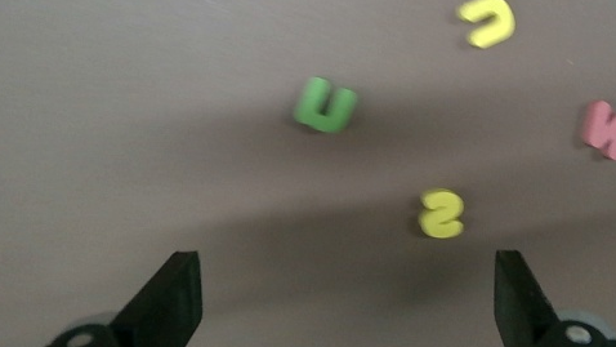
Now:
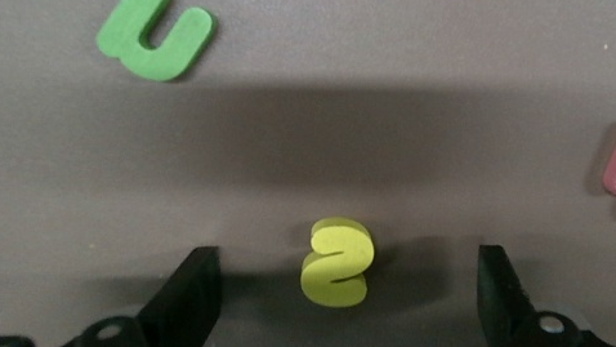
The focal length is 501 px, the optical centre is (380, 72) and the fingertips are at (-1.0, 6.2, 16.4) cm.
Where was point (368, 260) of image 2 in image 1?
[460, 209]
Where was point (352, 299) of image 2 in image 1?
[453, 232]
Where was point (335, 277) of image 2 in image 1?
[441, 221]
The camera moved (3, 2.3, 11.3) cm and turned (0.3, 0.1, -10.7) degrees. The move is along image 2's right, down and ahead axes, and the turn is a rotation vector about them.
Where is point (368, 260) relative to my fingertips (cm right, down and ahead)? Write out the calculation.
In image 1: (460, 209)
Lens distortion: small
Corrected for the turn = (460, 209) rotated by (-0.3, -0.1, 10.7) degrees = (432, 224)
Parallax in x = 432 − 368 = 64 px
Pixels from centre = 432 − 380 = 52 px
Depth = (focal length × move right − pixels from centre × move ahead) / parallax = (501 × 3 − 52 × 11.3) / 64 = (1503 − 587.6) / 64 = 915.4 / 64 = 14.3 cm
Right of the camera = (x − centre x) × depth / focal length = (368 − 380) × 14.3 / 501 = -0.3 cm
Down from the camera = (y − centre y) × depth / focal length = (260 − 72) × 14.3 / 501 = 5.4 cm
Offset = (right, down, depth) − fingertips = (-0.3, 5.4, 14.3) − (-1.0, 6.2, 16.4) = (0.7, -0.8, -2.1) cm
Between the fingers? maybe
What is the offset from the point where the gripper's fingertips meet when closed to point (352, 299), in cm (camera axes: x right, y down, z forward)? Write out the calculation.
In image 1: (453, 232)
Lens distortion: small
Corrected for the turn = (453, 232) rotated by (-0.3, -0.1, 10.7) degrees = (421, 246)
Parallax in x = 421 − 352 = 69 px
Pixels from centre = 421 − 380 = 41 px
Depth = (focal length × move right − pixels from centre × move ahead) / parallax = (501 × 3 − 41 × 11.3) / 69 = (1503 − 463.3) / 69 = 1039.7 / 69 = 15.1 cm
Right of the camera = (x − centre x) × depth / focal length = (352 − 380) × 15.1 / 501 = -0.8 cm
Down from the camera = (y − centre y) × depth / focal length = (299 − 72) × 15.1 / 501 = 6.8 cm
Offset = (right, down, depth) − fingertips = (-0.8, 6.8, 15.1) − (-1.0, 6.2, 16.4) = (0.2, 0.6, -1.3) cm
Between the fingers? yes
